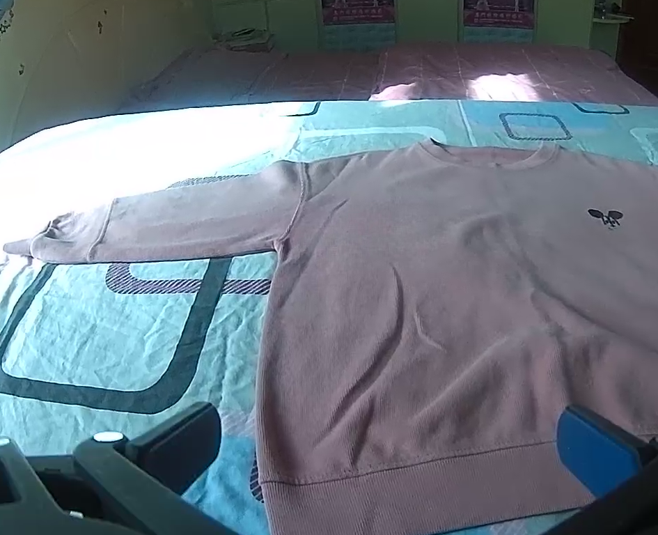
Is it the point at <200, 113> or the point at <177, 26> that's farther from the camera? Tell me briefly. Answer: I'd go with the point at <177, 26>.
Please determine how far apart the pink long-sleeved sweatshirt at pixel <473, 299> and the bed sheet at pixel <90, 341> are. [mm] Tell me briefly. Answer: The distance is about 378mm.
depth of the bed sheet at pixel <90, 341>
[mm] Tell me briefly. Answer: Roughly 478mm.
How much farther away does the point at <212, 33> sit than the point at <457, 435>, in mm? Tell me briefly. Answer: Approximately 2366mm.
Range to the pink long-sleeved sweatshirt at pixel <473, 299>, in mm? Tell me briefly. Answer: Approximately 473mm.
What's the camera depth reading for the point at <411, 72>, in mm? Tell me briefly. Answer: Roughly 1764mm from the viewpoint.
